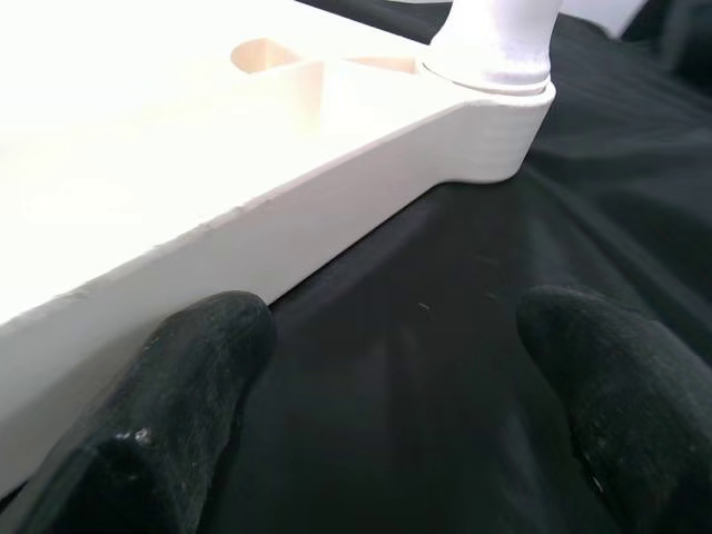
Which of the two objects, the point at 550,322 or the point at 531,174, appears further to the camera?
the point at 531,174

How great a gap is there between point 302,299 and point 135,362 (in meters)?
0.075

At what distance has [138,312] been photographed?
0.081 m

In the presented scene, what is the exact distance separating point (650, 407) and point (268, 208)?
7.4 cm

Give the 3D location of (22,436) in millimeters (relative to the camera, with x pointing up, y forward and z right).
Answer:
(-28, 73, -54)

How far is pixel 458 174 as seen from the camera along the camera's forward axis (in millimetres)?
208

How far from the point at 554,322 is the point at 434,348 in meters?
0.050

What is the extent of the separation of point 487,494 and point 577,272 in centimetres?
10.9

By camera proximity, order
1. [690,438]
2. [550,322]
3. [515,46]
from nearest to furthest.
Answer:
[690,438], [550,322], [515,46]

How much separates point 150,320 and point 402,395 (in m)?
0.066

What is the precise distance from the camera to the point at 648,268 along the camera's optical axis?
18.8 cm

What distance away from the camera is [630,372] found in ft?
0.220

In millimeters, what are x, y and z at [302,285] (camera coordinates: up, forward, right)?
(-7, 142, -17)

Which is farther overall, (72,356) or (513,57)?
(513,57)

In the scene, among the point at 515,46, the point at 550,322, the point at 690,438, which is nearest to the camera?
the point at 690,438

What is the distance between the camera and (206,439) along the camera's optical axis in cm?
7.0

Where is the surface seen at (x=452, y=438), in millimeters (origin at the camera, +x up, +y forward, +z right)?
(-44, 112, 24)

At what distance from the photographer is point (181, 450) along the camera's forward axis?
2.43 inches

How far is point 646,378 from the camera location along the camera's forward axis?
6.4 centimetres

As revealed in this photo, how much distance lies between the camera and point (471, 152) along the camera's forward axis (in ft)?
0.666

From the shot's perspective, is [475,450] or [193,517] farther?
[475,450]

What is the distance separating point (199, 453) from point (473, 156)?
175mm

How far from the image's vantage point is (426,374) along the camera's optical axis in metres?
0.125
